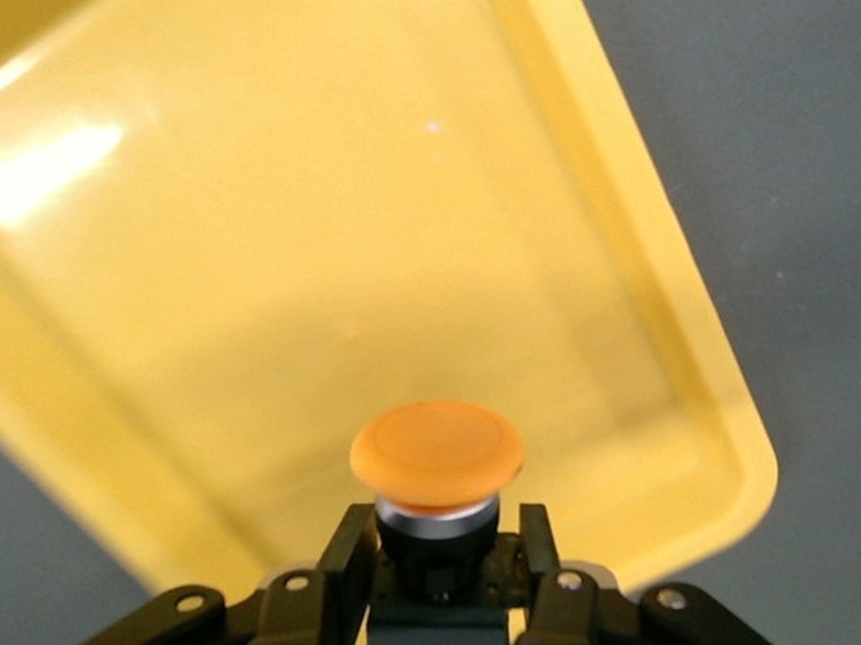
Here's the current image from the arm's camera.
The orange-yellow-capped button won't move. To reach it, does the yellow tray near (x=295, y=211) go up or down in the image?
down

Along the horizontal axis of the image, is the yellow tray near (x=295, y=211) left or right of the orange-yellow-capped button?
left

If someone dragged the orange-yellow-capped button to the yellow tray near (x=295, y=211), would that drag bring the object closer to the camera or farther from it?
farther

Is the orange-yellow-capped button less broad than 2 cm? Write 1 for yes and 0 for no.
0

